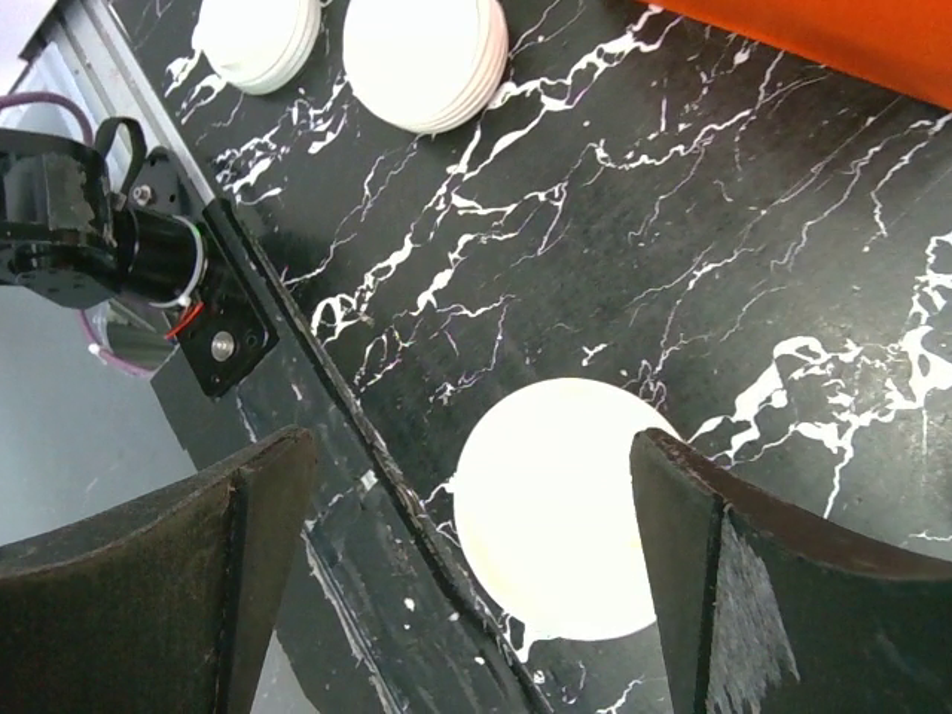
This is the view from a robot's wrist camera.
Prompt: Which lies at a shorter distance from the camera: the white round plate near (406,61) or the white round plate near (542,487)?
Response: The white round plate near (542,487).

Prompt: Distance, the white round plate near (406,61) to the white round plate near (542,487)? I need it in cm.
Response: 26.0 cm.

